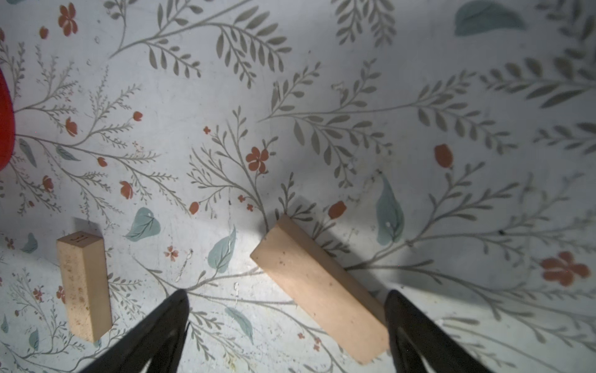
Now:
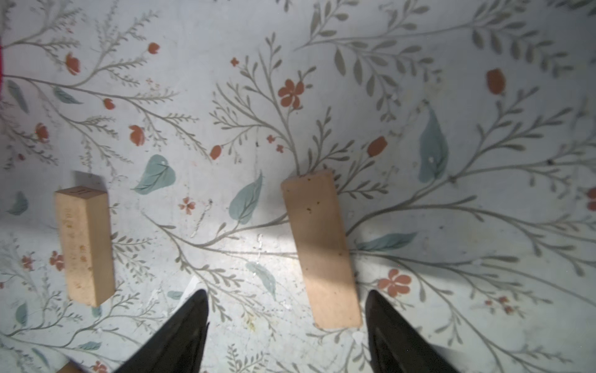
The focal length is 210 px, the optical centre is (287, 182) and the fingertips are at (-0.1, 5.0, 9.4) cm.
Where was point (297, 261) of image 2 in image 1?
[270, 310]
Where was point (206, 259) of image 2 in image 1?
[190, 302]
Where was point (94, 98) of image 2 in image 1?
[89, 156]
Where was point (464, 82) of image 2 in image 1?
[414, 155]
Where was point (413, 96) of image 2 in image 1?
[367, 166]
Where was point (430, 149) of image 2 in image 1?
[386, 215]
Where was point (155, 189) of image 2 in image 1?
[144, 237]
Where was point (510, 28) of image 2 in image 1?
[453, 108]
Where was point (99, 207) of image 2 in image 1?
[95, 252]
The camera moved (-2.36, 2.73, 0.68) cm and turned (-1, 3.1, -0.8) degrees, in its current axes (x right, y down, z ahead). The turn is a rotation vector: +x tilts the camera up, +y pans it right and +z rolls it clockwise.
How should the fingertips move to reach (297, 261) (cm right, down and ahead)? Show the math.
Same point in image 1: (270, 310)
Lens distortion: small, but non-square pixels can throw off triangulation
Estimated depth ≈ 12.1 cm
Right of the camera ≈ 0.6 cm
Down from the camera ≈ 4.3 cm
Offset = (right, down, depth) − fingertips = (0.6, 4.3, 12.1) − (-0.1, 5.0, 9.4) = (0.7, -0.7, 2.7) cm
Would closing now pinch that exact spot? no
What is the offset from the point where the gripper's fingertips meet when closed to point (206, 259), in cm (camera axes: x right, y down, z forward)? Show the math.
Same point in image 1: (190, 302)
Lens distortion: small, but non-square pixels can throw off triangulation
Estimated depth ≈ 13.4 cm
Right of the camera ≈ -5.2 cm
Down from the camera ≈ 4.6 cm
Offset = (right, down, depth) − fingertips = (-5.2, 4.6, 13.4) − (-0.1, 5.0, 9.4) = (-5.1, -0.4, 4.0) cm
Would closing now pinch that exact spot? no
